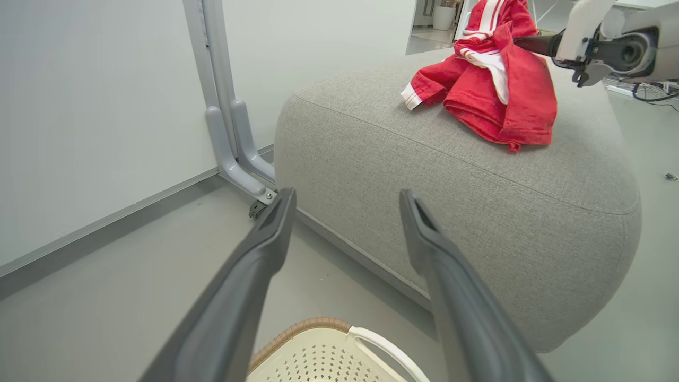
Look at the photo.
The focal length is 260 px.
Of the pair pixel [61, 123] and pixel [145, 66], the one farther out is pixel [145, 66].
Comparing pixel [122, 336] with pixel [587, 196], the object at greater depth is pixel [122, 336].
Seen from the camera, pixel [228, 94] lies at a depth of 63 cm.
The direct distance between pixel [587, 196] and pixel [145, 66] works out to 70 cm.
The distance separating pixel [437, 101] and pixel [122, 336] is roughly 63 cm.
